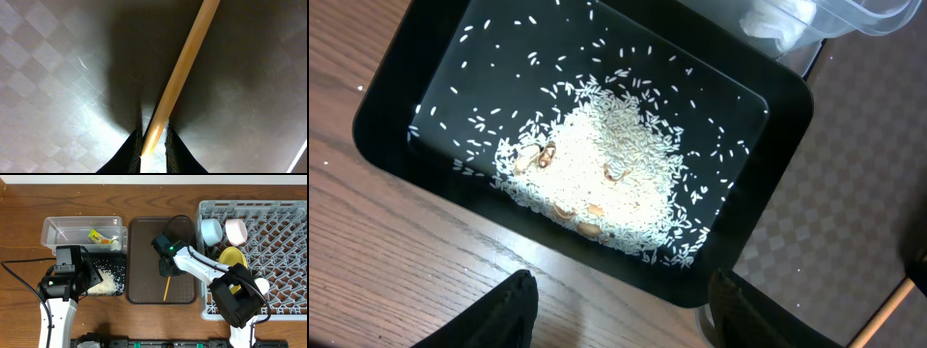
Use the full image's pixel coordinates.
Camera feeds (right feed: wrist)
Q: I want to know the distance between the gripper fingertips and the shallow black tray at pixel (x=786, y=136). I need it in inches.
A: around 8.0 inches
